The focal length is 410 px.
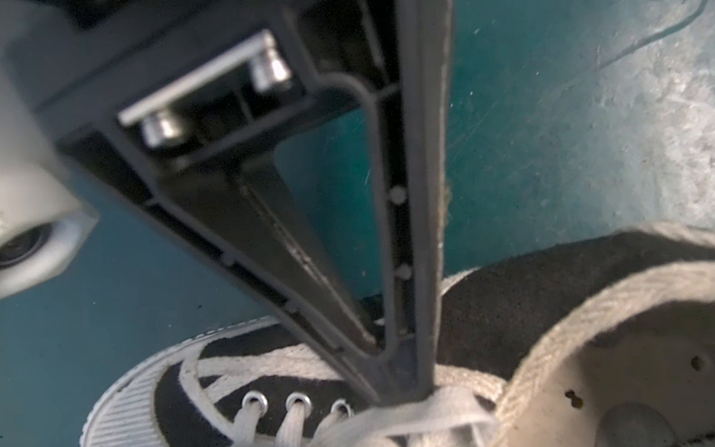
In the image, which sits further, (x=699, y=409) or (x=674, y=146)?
(x=674, y=146)

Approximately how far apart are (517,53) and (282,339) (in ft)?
0.420

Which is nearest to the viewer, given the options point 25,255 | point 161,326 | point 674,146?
point 25,255

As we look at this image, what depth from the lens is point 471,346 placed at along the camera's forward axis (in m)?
0.100

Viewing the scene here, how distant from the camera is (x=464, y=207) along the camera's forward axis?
0.151 m

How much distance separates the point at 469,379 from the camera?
91 millimetres

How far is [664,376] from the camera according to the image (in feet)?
0.350

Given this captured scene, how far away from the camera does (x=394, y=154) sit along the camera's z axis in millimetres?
68

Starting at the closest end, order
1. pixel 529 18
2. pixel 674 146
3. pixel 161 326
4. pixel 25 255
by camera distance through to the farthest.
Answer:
pixel 25 255 → pixel 674 146 → pixel 529 18 → pixel 161 326

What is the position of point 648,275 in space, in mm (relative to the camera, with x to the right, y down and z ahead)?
(58, 10, 73)

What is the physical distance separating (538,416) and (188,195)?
0.115m

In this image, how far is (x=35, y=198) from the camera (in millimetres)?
90

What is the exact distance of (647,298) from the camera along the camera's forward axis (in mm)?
72

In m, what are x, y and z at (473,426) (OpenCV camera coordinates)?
(0.025, 0.042, 0.083)

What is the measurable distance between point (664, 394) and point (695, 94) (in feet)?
0.311

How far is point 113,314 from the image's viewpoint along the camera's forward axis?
0.200m

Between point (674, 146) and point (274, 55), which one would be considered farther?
point (674, 146)

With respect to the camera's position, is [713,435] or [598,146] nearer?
[713,435]

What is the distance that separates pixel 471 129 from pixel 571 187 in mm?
42

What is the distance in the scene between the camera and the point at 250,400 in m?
0.127

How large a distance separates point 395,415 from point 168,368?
8.2 centimetres

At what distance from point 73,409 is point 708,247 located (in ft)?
0.831

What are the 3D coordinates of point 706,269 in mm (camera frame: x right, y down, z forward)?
(64, 8, 67)
